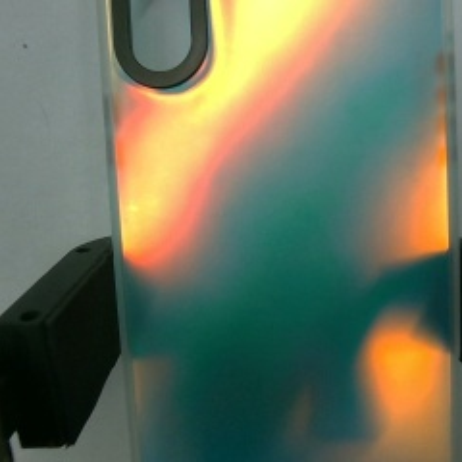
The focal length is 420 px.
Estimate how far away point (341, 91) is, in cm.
8.1
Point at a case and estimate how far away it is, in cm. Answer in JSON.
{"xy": [276, 193], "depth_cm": 8.2}
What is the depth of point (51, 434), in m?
0.065
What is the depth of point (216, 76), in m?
0.080
